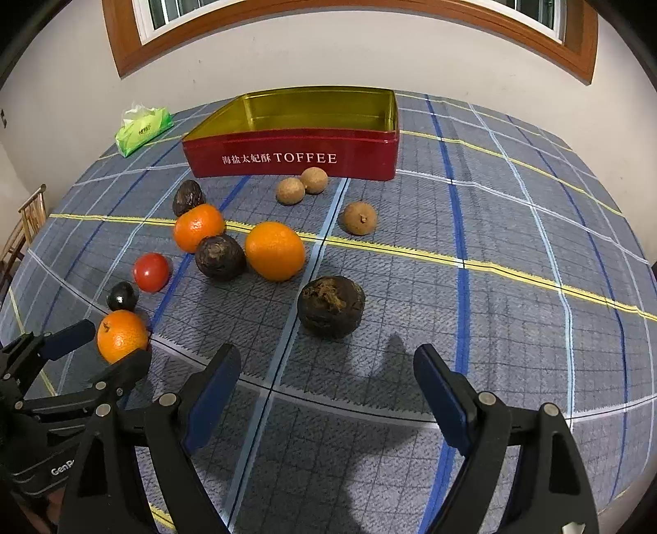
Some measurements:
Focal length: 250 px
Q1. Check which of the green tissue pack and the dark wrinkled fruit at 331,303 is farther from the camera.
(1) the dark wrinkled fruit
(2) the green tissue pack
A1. 2

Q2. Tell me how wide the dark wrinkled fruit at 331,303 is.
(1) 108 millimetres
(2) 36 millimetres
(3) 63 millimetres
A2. 2

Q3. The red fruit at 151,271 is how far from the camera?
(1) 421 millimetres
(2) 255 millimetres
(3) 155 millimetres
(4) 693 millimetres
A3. 3

